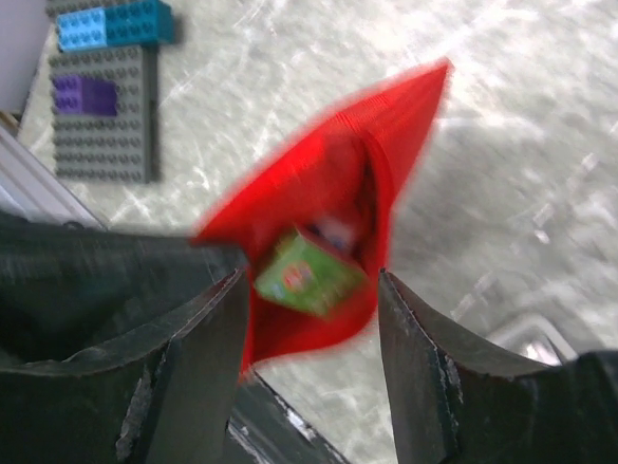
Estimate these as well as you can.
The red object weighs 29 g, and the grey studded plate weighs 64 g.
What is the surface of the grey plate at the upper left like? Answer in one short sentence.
It is covered in rows of small raised studs.

Of pixel (553, 107) and the green packet at (303, 273), which lies nearer to the camera? Reply in plain English.
For pixel (553, 107) versus the green packet at (303, 273), closer to the camera is the green packet at (303, 273).

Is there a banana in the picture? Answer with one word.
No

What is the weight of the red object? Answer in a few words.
29 g

How far is pixel (595, 145) from where the picture was taken? Reply in plain English.
The estimated depth of pixel (595, 145) from the camera is 259 millimeters.

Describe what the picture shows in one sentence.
Black gripper fingers are around a blurry red object with a green item inside it, above a mottled grey surface with toy building bricks on a studded grey plate at the upper left.

